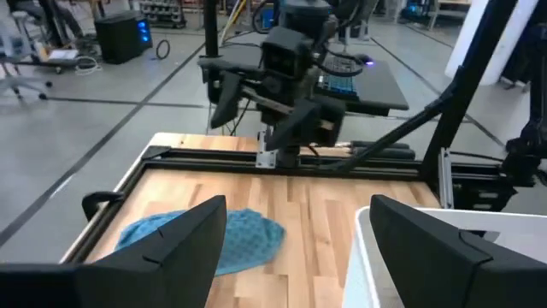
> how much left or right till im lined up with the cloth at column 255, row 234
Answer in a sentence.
The sideways correction needed to align the end effector with the cloth at column 255, row 234 is 4.9 centimeters left.
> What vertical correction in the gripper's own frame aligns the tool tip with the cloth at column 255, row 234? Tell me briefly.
It's 24.5 centimeters down.
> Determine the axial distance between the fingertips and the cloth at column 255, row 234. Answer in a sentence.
Ignoring sideways offset, the cloth at column 255, row 234 is ahead of the fingertips along the gripper's axis by 32.2 centimeters.
